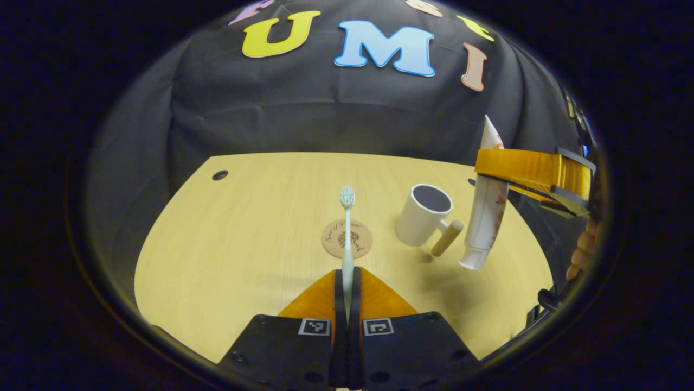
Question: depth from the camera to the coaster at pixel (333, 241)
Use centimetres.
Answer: 32.9

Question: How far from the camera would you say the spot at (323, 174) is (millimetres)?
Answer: 527

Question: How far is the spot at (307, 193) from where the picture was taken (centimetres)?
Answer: 44.5

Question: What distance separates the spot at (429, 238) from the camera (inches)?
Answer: 12.7

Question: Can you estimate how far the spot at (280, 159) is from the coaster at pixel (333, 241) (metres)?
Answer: 0.426

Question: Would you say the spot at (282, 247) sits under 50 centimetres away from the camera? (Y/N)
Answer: Y.

